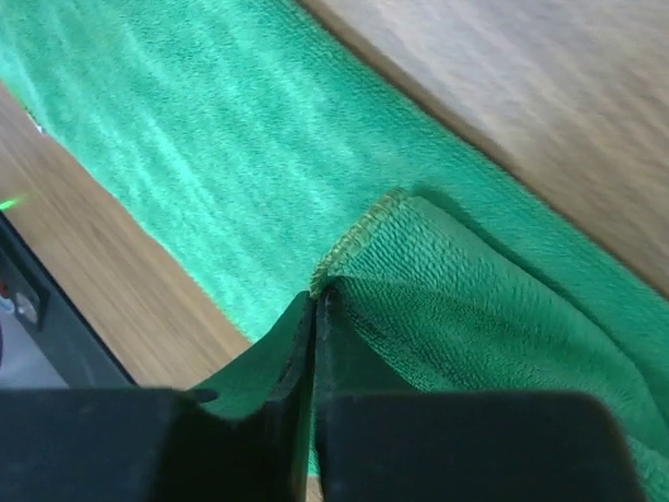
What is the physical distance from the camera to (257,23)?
0.147m

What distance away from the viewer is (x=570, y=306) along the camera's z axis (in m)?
0.129

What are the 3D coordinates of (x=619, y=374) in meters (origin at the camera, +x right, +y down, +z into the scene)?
(0.072, 0.032, 0.127)

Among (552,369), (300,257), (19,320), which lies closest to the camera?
(552,369)

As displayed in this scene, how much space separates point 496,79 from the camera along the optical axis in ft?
0.384

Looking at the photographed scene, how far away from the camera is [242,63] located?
6.32 inches

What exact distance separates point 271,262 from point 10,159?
24.3cm

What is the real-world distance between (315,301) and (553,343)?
0.209 feet

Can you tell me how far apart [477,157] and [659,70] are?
4.2 centimetres

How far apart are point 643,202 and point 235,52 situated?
4.90 inches

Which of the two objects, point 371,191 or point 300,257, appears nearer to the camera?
point 371,191

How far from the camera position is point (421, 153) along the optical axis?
133 millimetres

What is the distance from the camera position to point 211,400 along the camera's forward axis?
0.071m

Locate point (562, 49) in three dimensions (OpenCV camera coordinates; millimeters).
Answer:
(49, -44, 106)

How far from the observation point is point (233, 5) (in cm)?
15.0

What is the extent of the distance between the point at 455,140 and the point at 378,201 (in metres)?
0.029

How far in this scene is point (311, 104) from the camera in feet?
0.488

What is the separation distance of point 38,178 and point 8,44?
0.305 feet

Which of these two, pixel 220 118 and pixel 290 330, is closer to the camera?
pixel 290 330

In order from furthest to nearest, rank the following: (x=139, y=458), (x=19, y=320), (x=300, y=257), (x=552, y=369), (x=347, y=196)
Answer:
(x=19, y=320)
(x=300, y=257)
(x=347, y=196)
(x=552, y=369)
(x=139, y=458)

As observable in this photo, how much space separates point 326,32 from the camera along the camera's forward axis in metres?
0.139

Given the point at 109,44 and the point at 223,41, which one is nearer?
the point at 223,41

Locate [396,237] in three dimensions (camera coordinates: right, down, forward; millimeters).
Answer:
(17, -4, 135)
